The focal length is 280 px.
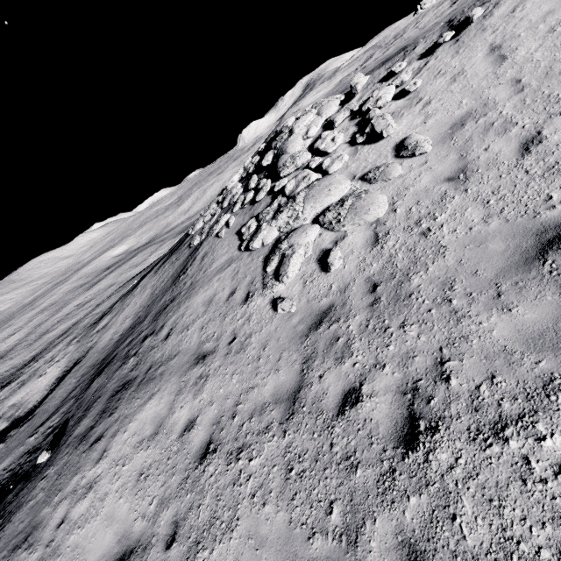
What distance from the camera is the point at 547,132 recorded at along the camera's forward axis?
5.33 meters

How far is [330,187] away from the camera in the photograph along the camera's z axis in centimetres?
835

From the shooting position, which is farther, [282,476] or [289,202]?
[289,202]

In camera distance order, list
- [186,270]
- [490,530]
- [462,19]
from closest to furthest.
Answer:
[490,530]
[462,19]
[186,270]

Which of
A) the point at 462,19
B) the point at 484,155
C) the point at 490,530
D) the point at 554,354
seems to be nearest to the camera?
the point at 490,530

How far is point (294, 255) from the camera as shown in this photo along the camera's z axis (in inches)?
305

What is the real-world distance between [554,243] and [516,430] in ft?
9.29

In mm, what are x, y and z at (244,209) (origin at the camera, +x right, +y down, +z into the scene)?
(-1743, -3380, 13438)

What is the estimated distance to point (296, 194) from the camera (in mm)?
9469

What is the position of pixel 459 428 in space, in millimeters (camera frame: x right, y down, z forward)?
(2209, 1820, 3457)

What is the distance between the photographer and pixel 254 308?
813 cm

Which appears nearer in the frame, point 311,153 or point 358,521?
point 358,521

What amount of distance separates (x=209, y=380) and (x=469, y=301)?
604 cm

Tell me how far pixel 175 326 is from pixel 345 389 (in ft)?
25.9

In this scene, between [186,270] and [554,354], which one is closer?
[554,354]

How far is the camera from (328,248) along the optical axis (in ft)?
24.6

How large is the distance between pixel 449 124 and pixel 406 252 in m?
4.06

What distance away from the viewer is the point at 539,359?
339 cm

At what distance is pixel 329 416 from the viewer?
4629 mm

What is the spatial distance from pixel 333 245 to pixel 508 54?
263 inches

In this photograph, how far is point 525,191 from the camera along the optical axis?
4.97 meters

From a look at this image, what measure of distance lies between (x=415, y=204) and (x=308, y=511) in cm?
620

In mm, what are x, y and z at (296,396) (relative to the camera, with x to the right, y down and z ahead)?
(305, 2185, 5277)
